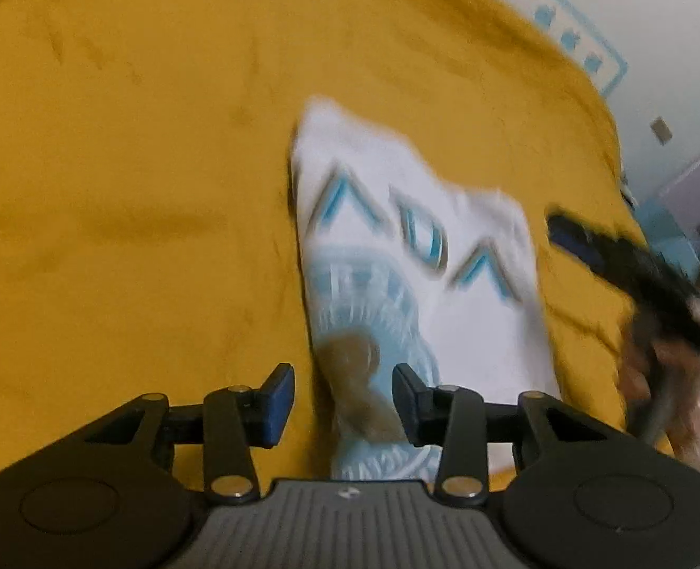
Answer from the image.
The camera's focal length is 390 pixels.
[request] The spot at pixel [528, 131] is less than 160 cm from camera, true?
a) No b) Yes
[reply] b)
[request] The spot at pixel [396, 129] is less than 20 cm from camera, true?
a) Yes b) No
[reply] b)
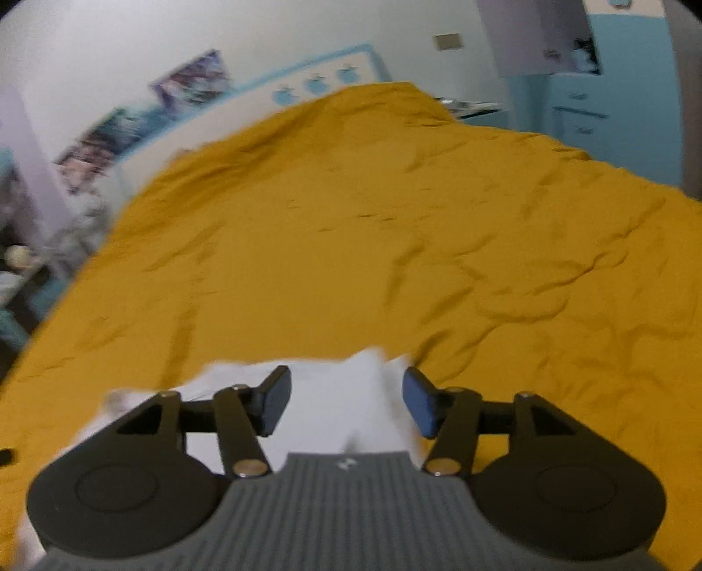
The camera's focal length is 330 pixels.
[request] The spot at pixel [172, 282] is less than 100 cm from camera, true?
a) No b) Yes
[reply] b)
[request] The spot at pixel [287, 127] is less than 50 cm from camera, true?
a) Yes b) No
[reply] b)
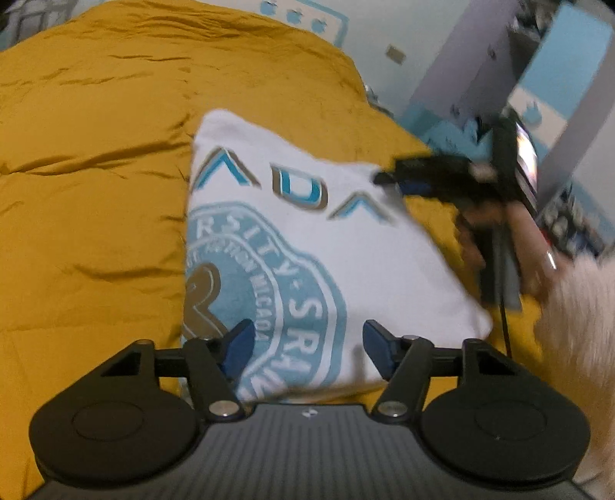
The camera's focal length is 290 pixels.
[request] The spot at pixel [168, 161] is less than 50 cm from camera, true?
a) Yes b) No
[reply] a)
[request] The spot at pixel [420, 93] is less than 230 cm from camera, true?
a) No b) Yes
[reply] b)
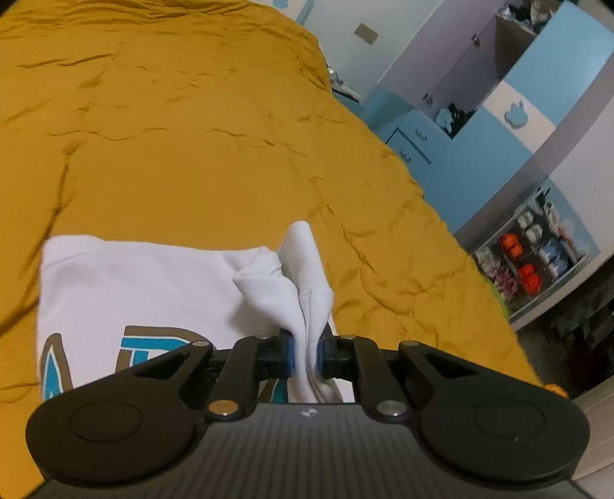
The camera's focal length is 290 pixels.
[request] The spot at pixel [134, 146] is less than 10 cm from camera, true?
a) Yes b) No
[reply] b)
[request] The spot at pixel [238, 73] is less than 40 cm from camera, true?
a) No b) Yes
[reply] a)
